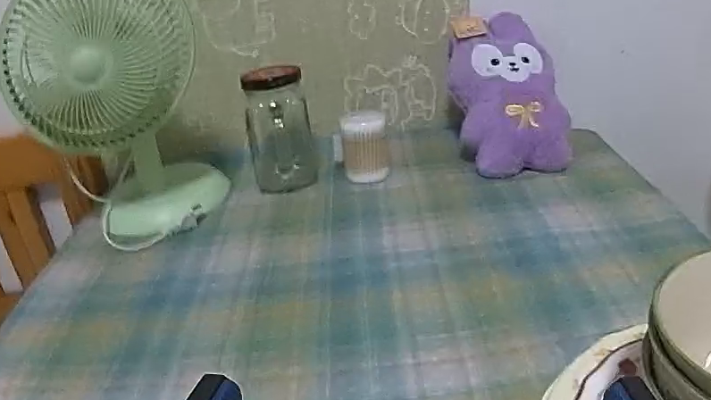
width check, the purple plush rabbit vs 0.07 meters: is it wider
(Y/N) Y
